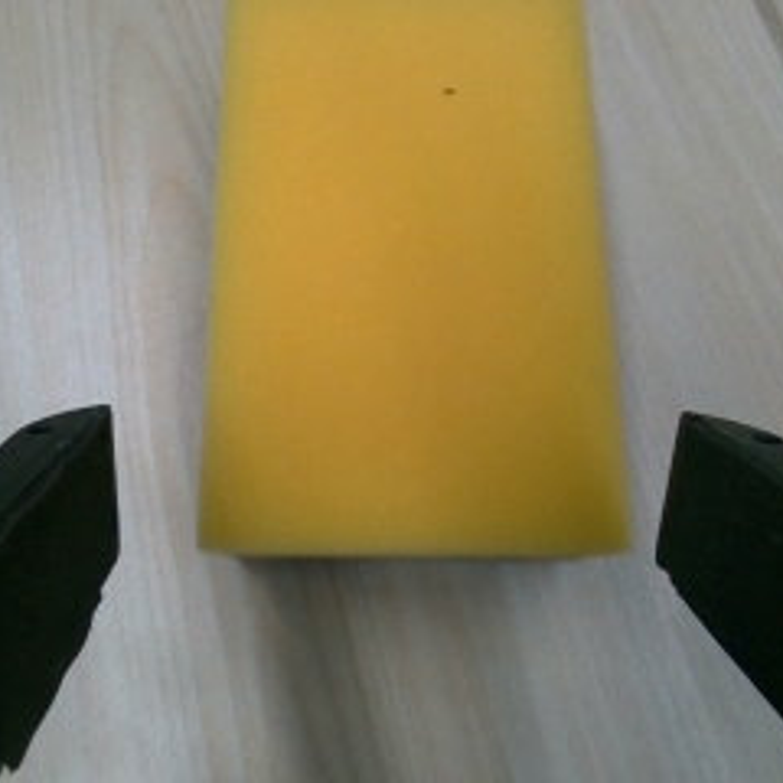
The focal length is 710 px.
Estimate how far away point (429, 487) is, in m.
0.114
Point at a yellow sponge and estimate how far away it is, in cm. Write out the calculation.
Pixel: (412, 278)
Opposite edges: (213, 278), (608, 278)
Span in pixels = 608 - 213 = 395 px
Physical span: about 6.8 cm
Distance from the camera = focal length * physical span / span in pixels = 710 * 6.8 / 395 = 12.2 cm
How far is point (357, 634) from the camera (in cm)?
14.1
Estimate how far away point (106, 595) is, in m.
0.144
